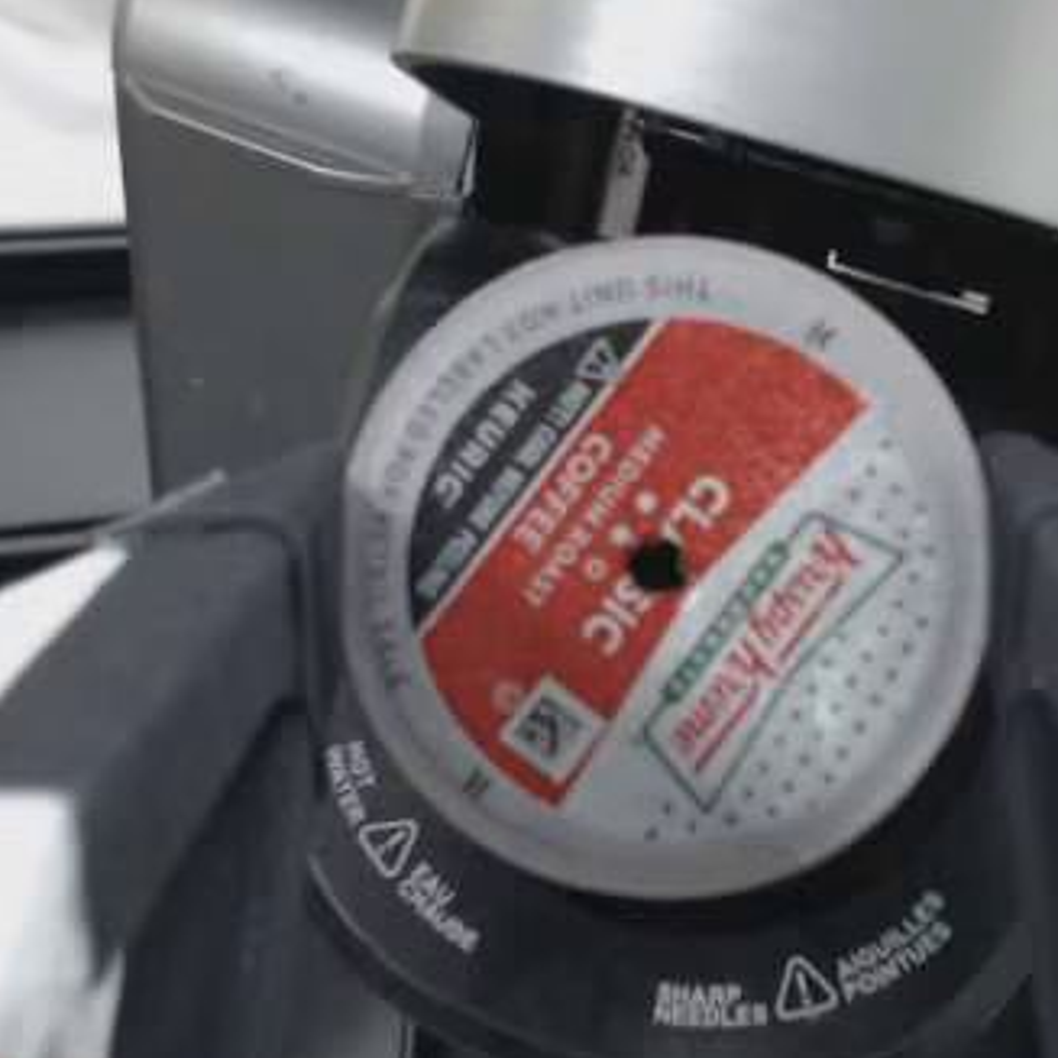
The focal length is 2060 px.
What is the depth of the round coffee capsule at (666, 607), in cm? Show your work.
Physical size ≈ 3.9 cm
Endpoints: (666, 241), (666, 897)
Size in pixels = 897 - 241 = 656 px
Distance = focal length × physical size / size in pixels = 2060 × 3.9 / 656 = 12.2 cm
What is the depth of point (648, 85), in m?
0.172
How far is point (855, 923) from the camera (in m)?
0.207
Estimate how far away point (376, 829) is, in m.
0.214
